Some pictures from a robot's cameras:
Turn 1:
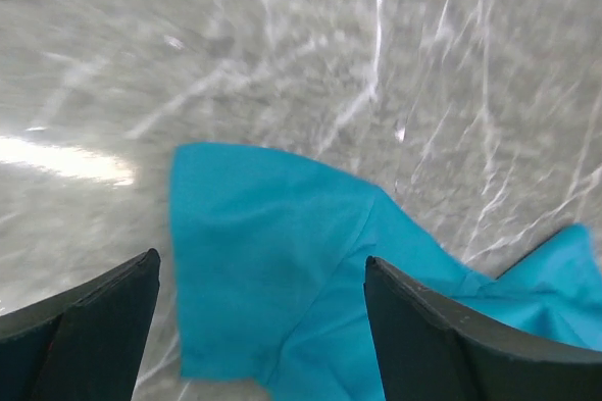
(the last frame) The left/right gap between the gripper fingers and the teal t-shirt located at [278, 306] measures 0.3 inches to the right.
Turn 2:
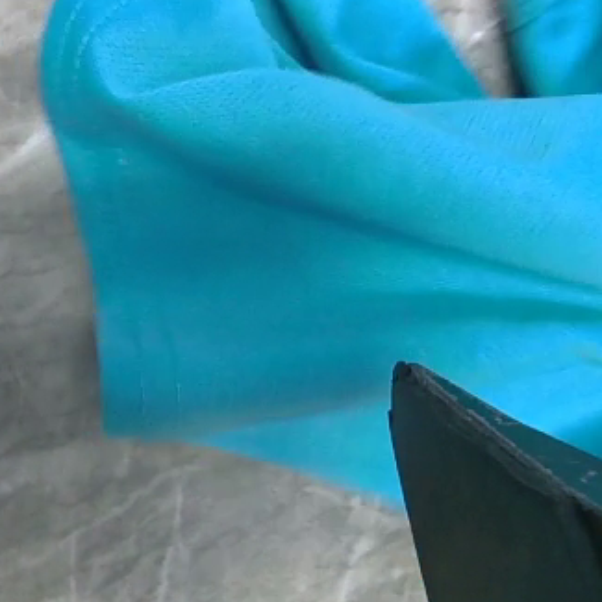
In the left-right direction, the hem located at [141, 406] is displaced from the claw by 0.5 inches to the left.
